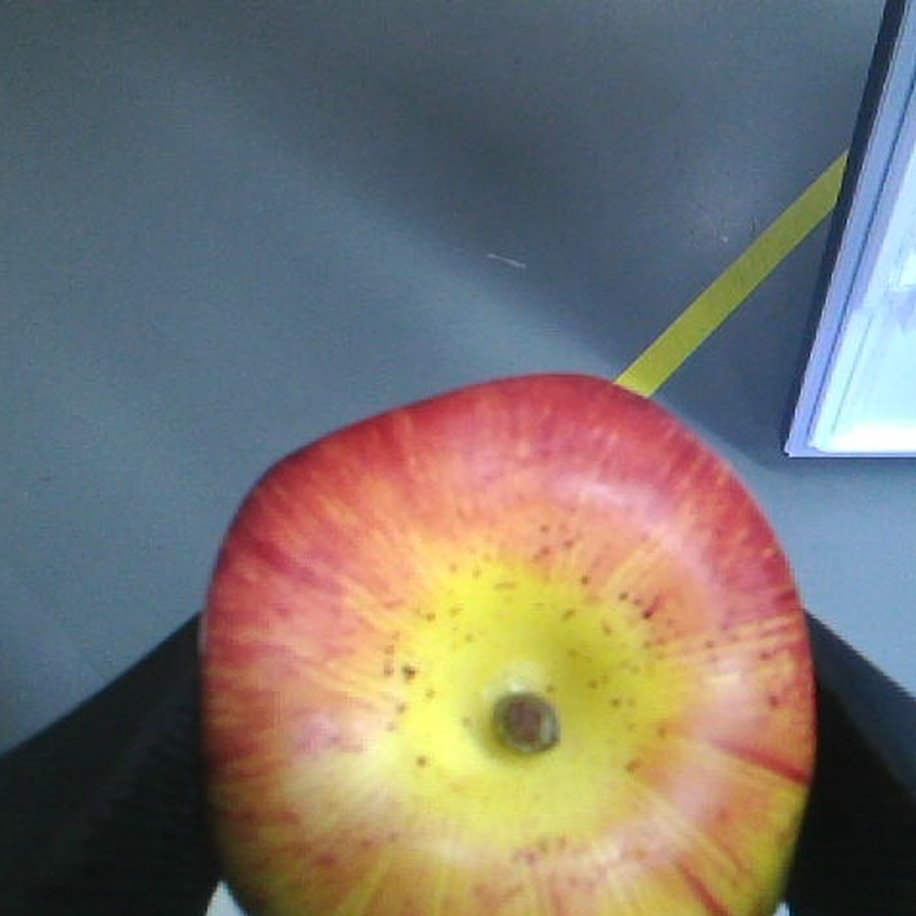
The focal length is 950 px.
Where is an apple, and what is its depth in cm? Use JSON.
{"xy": [509, 653], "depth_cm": 9.7}
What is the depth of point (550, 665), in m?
0.098
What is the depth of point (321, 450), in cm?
10.6
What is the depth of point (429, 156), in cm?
166.0
